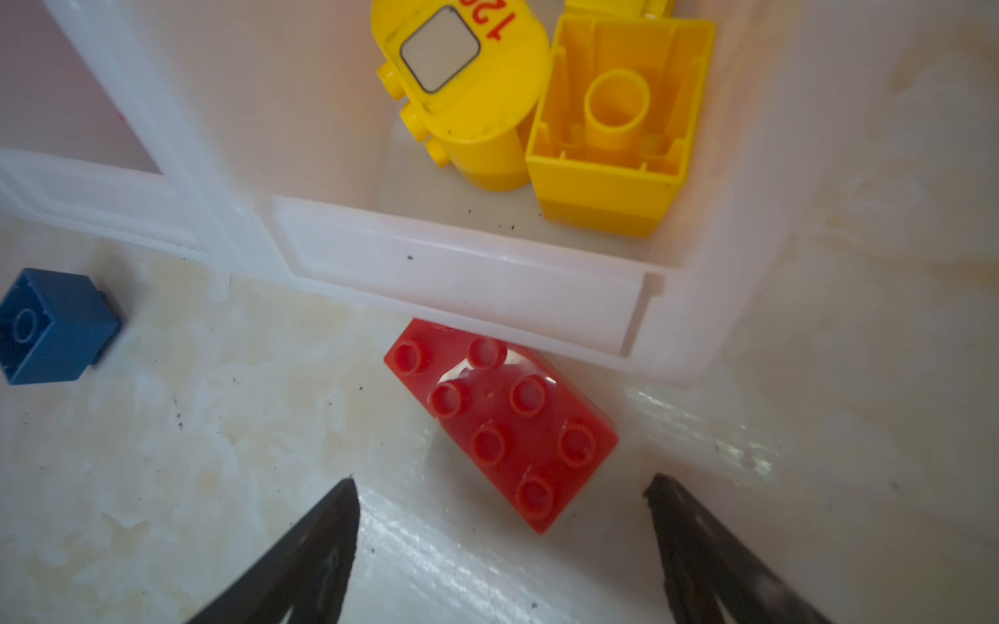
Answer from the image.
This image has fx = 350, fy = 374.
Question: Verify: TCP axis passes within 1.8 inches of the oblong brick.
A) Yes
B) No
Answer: A) Yes

